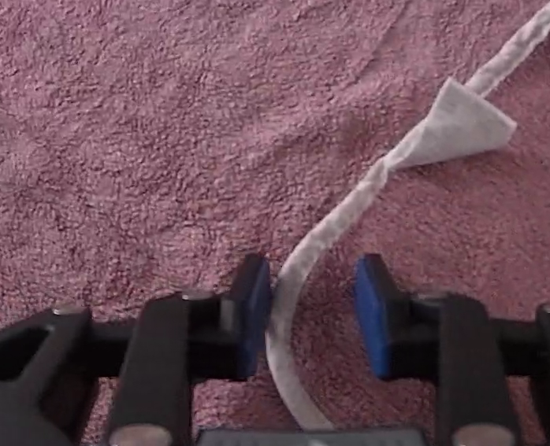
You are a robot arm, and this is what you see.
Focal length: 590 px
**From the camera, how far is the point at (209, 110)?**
Around 22 centimetres.

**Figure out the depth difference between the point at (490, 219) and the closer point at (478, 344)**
I'd say 8 centimetres.

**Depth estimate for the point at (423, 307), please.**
Approximately 10 centimetres.

